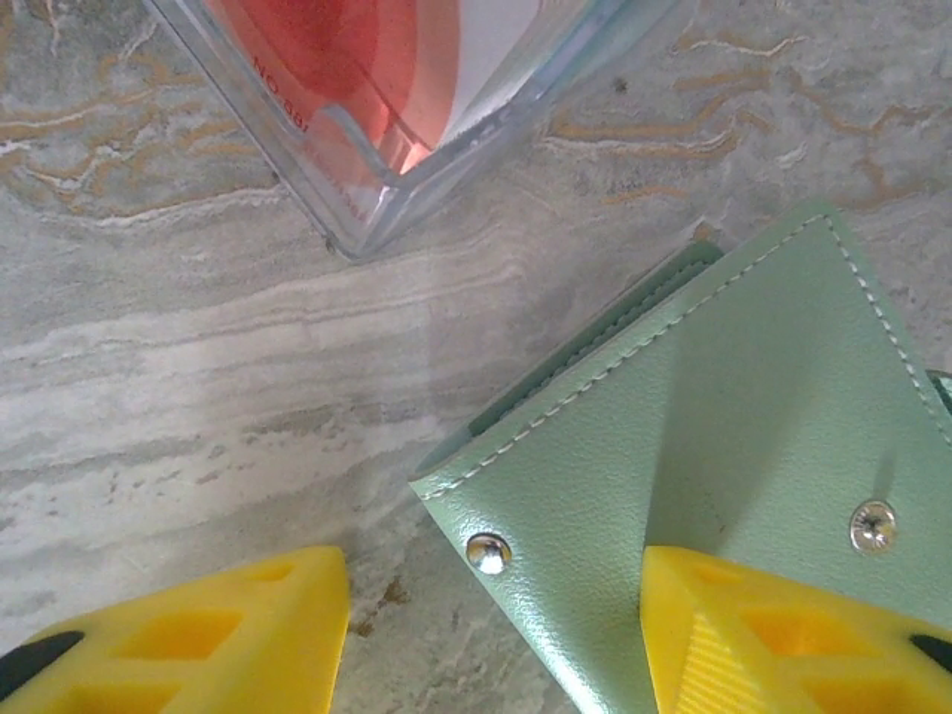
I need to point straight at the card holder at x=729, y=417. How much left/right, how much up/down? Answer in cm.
3.8cm right, 2.3cm up
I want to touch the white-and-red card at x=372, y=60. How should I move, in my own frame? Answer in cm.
1.4cm left, 7.4cm up, 0.5cm forward
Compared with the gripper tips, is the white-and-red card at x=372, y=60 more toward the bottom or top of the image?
top
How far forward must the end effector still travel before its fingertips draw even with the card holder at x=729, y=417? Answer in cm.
approx. 1.1cm
